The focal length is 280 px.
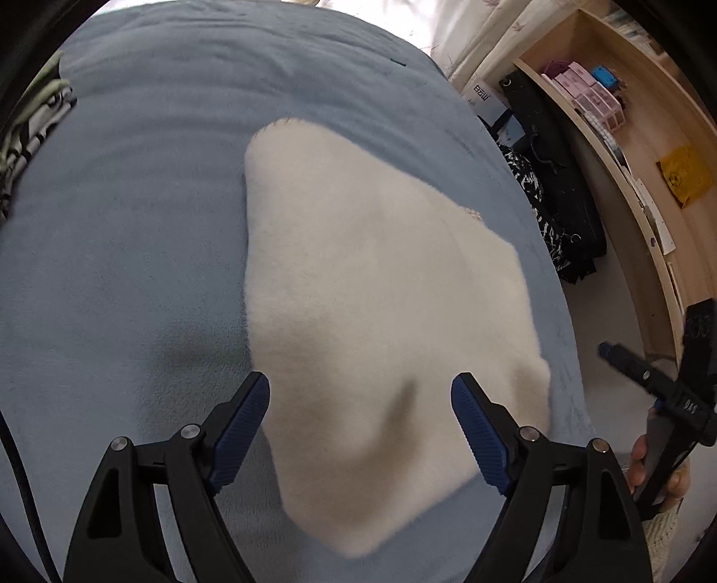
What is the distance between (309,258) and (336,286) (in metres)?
0.02

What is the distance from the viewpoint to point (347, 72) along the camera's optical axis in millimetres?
378

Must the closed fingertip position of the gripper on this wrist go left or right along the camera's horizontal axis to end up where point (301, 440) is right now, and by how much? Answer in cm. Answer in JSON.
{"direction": "left", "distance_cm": 2.9}

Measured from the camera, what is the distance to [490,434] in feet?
0.25

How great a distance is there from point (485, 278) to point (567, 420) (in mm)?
325

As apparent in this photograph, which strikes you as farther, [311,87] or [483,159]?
[483,159]

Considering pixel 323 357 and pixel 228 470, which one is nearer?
pixel 228 470

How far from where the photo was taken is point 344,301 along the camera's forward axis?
0.509ft

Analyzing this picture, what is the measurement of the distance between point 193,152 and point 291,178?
141mm

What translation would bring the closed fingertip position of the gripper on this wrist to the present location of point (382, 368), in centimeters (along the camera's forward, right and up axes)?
(2.2, 1.5, -0.2)

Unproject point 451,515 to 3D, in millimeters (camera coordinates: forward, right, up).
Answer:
(201, 93, -207)

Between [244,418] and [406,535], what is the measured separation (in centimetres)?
20.5

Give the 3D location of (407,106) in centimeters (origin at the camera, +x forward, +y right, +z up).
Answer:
(41.7, 9.4, 37.4)

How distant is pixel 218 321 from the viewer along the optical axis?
0.598 ft

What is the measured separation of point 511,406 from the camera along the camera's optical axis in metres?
0.21

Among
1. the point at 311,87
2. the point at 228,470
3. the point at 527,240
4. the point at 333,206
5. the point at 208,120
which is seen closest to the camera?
the point at 228,470

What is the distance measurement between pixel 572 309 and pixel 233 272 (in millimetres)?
1189

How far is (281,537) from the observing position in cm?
14.2

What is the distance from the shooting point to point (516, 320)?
25.5 cm

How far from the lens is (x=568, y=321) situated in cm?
44.4

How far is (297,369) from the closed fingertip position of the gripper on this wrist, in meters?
0.03

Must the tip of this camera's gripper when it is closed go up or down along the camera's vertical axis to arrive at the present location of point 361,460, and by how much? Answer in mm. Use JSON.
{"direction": "down", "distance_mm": 49}

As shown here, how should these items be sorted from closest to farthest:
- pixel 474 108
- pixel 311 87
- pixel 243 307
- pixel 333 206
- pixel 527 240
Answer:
pixel 333 206 < pixel 243 307 < pixel 311 87 < pixel 527 240 < pixel 474 108

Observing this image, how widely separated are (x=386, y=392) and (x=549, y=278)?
18.48 inches

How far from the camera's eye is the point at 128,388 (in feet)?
0.44

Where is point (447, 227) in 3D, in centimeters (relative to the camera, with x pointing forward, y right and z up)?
(24.6, 8.7, 7.4)

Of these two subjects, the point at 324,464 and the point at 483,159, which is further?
the point at 483,159
